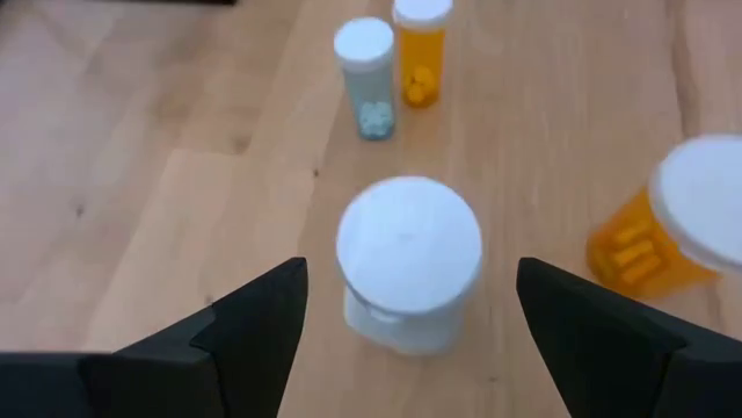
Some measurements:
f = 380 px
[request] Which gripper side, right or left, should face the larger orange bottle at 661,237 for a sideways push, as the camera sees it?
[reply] right
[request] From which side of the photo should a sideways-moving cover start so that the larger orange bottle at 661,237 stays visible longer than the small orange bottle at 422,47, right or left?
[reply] left
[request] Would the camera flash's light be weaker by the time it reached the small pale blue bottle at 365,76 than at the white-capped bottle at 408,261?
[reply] yes
